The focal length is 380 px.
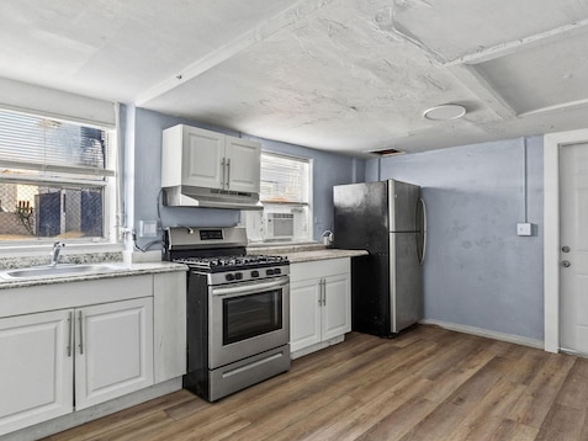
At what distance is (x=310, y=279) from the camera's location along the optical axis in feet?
11.3

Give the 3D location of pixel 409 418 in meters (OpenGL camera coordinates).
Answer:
(0.73, -1.24, -2.33)

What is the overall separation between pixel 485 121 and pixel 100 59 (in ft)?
9.76

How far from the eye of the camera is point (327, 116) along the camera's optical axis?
321cm

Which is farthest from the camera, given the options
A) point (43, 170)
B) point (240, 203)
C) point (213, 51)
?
point (240, 203)

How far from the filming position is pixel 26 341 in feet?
6.80

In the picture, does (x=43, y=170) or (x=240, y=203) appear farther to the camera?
(x=240, y=203)

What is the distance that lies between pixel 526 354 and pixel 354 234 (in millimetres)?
2048

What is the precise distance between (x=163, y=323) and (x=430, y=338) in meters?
2.76

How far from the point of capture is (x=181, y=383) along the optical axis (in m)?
2.79

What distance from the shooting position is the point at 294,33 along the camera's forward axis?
185 cm

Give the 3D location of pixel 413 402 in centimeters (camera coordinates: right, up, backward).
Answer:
(82, -125, -254)

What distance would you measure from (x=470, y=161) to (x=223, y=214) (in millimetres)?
2794

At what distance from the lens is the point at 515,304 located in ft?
12.4

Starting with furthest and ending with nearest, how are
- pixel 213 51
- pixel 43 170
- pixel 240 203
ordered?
pixel 240 203
pixel 43 170
pixel 213 51

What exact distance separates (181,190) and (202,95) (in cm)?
75

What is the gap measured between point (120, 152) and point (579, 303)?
4369 millimetres

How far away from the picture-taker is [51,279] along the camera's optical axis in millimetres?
2117

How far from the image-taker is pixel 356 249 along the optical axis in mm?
4274

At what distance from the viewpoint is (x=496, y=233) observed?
397 cm

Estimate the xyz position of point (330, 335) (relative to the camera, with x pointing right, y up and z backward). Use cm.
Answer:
(37, -113, -365)

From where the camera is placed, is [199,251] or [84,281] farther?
[199,251]

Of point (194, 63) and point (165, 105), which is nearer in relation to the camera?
point (194, 63)
